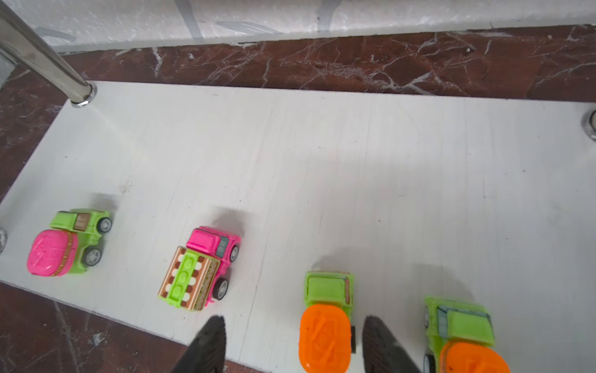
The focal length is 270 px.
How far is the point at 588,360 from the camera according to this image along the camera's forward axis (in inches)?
5.70

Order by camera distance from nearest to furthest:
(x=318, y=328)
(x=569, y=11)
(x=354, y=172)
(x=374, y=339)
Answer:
(x=374, y=339), (x=318, y=328), (x=354, y=172), (x=569, y=11)

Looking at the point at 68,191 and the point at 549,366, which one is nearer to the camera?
the point at 549,366

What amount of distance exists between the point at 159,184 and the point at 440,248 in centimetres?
21.7

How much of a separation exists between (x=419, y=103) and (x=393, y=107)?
20 millimetres

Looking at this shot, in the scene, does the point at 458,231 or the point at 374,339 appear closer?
the point at 374,339

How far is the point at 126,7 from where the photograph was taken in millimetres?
400

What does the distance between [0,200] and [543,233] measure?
0.561m

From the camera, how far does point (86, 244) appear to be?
0.206 m

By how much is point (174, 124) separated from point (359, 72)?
8.44 inches

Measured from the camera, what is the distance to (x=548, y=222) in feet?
0.560

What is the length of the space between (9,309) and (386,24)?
1.753 feet

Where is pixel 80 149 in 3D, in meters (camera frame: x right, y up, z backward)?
(-0.215, 0.035, -0.263)

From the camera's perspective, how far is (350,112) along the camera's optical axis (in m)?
0.224

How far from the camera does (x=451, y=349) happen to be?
12.9cm

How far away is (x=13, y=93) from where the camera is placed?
0.431m

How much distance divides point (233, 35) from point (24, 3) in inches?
13.93

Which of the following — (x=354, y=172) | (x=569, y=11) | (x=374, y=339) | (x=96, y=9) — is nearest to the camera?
(x=374, y=339)

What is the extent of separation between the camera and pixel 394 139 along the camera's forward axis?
0.683ft

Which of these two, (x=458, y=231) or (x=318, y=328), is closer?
(x=318, y=328)

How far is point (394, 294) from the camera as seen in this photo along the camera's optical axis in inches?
6.69

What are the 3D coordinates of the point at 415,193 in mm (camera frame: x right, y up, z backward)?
(80, -4, -190)

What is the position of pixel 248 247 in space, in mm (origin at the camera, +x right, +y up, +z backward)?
(-36, -40, -196)
